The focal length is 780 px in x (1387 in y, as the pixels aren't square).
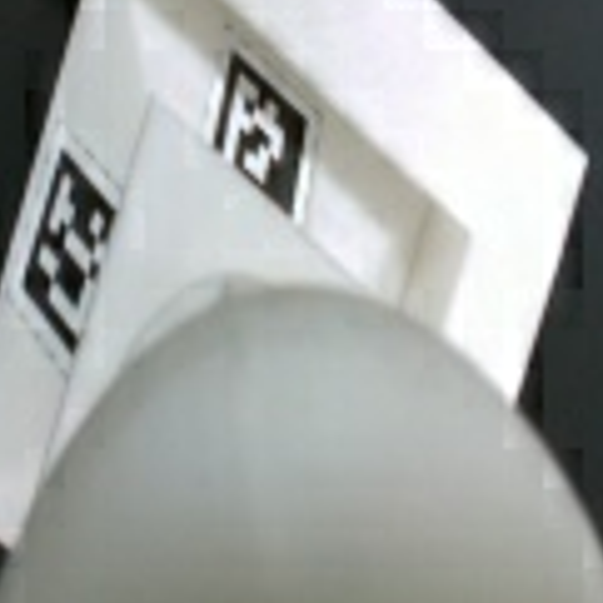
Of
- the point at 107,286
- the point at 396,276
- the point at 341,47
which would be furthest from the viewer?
the point at 396,276

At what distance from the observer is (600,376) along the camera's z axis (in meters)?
0.218

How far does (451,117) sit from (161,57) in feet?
0.201

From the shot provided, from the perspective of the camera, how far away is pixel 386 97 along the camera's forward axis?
0.163 meters

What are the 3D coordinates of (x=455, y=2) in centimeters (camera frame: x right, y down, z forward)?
(3.8, -4.1, 19.6)

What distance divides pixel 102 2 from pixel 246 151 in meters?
0.036

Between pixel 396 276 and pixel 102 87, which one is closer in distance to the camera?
pixel 102 87

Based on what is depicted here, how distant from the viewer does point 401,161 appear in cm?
16.6

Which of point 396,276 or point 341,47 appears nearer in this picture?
point 341,47

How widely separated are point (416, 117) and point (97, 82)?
0.068 metres

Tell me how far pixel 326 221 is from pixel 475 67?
0.038 m

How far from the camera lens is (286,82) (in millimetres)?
176

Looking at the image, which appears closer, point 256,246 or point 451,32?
point 256,246

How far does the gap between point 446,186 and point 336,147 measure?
25 mm

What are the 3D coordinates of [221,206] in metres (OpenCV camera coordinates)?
(-0.013, -0.009, 0.125)

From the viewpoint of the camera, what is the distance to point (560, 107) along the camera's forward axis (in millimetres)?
205

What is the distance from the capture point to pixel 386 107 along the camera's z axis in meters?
0.164

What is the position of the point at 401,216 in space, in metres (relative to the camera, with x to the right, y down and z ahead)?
(0.023, -0.011, 0.186)

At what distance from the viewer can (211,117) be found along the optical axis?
0.168 m

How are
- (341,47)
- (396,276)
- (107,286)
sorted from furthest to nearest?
(396,276) → (341,47) → (107,286)

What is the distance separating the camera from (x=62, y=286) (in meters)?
0.166

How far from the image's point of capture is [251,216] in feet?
0.416
